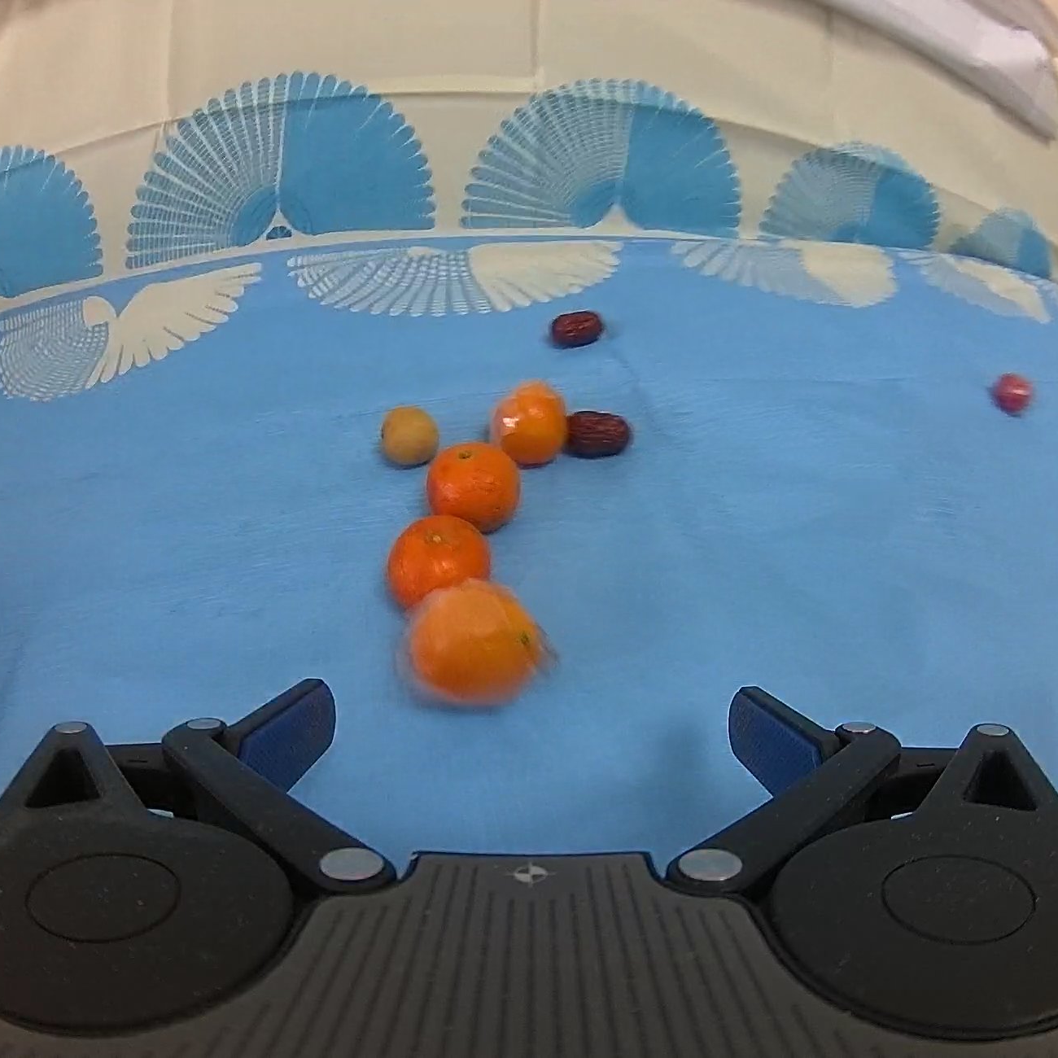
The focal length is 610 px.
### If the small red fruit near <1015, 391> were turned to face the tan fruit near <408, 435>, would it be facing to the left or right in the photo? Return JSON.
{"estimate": "left"}

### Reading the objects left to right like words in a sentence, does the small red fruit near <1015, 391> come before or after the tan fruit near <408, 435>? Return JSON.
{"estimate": "after"}

